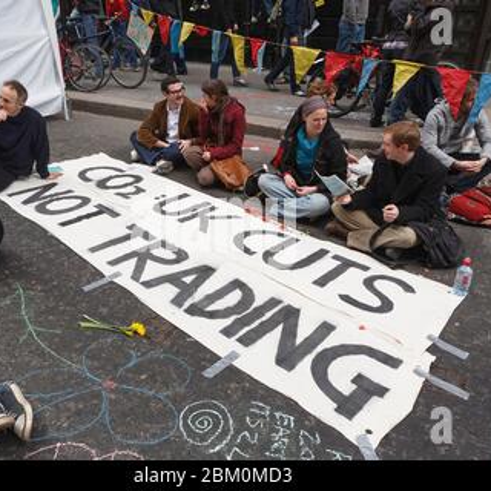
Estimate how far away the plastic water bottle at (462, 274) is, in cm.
331.1
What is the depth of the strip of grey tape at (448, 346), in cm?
282.0
